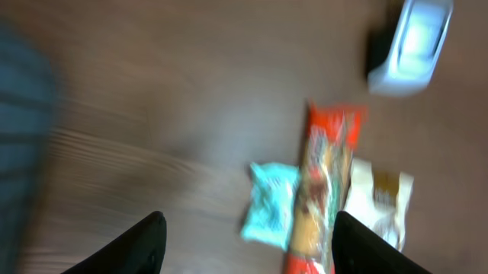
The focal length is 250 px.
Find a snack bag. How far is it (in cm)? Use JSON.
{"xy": [267, 228], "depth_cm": 37.7}
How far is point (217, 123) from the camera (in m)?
0.390
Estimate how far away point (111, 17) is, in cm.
35.8
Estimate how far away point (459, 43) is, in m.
0.505
